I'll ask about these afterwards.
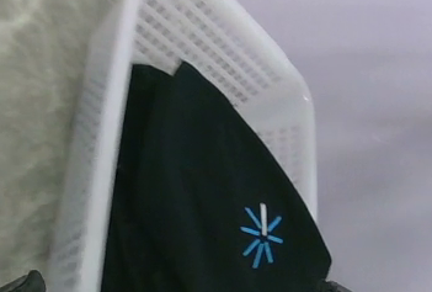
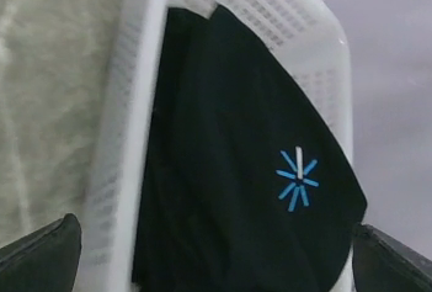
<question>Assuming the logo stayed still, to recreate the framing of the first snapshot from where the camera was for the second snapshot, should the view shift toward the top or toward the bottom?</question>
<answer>toward the top</answer>
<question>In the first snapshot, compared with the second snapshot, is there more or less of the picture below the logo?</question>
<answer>less</answer>
